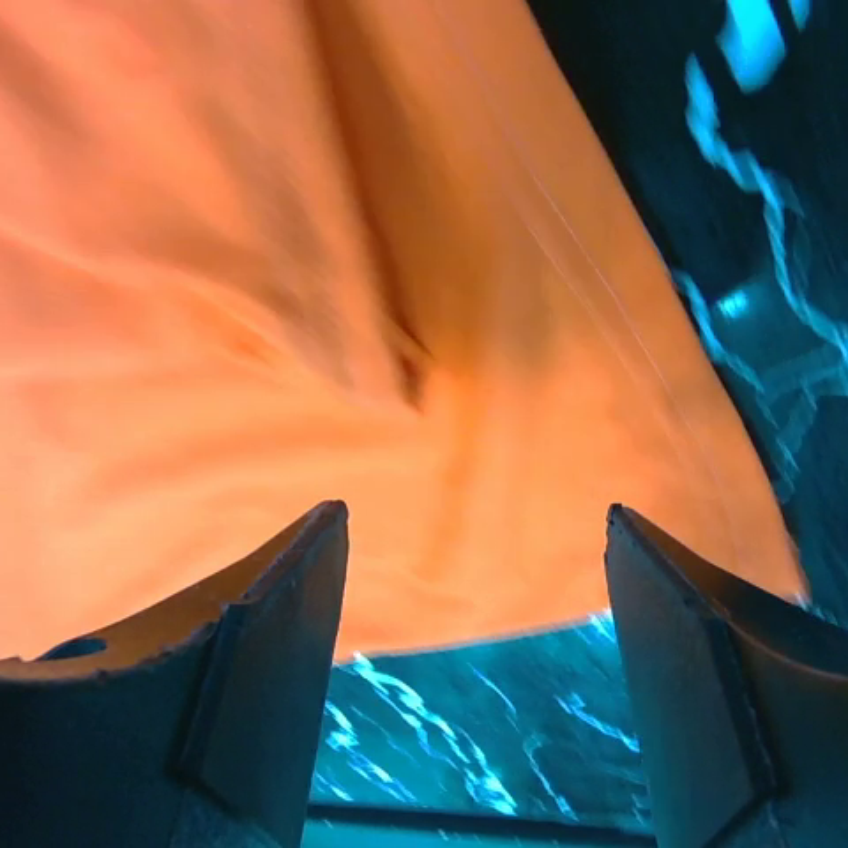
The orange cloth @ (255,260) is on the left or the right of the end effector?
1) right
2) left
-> 2)
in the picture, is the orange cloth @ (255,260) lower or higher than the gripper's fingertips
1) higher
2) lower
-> 1)
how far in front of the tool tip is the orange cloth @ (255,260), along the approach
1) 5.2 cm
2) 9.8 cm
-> 1)
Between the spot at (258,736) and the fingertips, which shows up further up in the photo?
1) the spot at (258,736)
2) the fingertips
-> 2)
